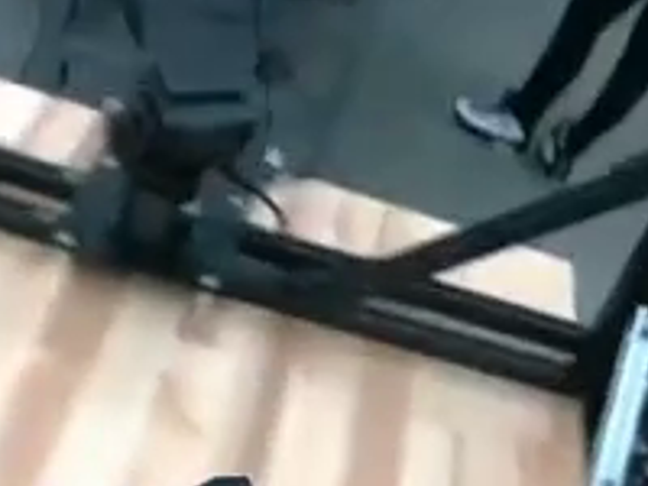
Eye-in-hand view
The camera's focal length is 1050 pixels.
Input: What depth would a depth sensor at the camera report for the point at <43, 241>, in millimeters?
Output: 843mm
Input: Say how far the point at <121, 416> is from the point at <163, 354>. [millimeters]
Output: 74mm
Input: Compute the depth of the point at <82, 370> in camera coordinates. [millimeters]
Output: 753mm
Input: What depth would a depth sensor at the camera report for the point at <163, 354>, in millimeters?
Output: 787mm
